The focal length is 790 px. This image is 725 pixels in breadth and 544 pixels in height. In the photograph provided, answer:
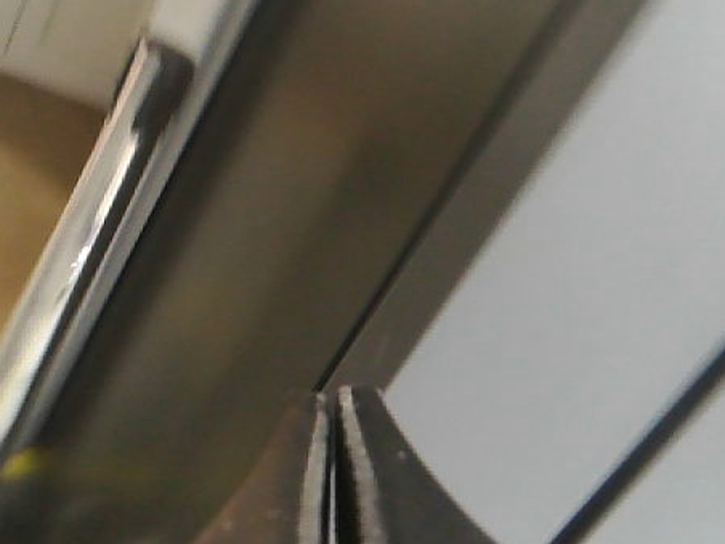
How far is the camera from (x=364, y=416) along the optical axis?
11.1 centimetres

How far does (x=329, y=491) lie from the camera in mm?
100

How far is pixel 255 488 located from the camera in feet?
0.29

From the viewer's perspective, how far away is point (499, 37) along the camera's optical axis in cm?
24.8

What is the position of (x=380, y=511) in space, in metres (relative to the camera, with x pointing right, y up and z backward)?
(0.002, -0.025, -0.083)

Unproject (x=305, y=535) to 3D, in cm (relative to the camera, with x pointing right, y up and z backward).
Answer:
(-0.6, -2.6, -7.9)

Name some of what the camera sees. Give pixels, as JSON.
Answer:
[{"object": "door", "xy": [669, 247]}]

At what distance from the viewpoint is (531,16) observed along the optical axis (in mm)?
242

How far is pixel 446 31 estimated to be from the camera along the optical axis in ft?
0.86

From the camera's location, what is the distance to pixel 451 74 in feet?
0.85

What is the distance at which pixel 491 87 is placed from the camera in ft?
0.82
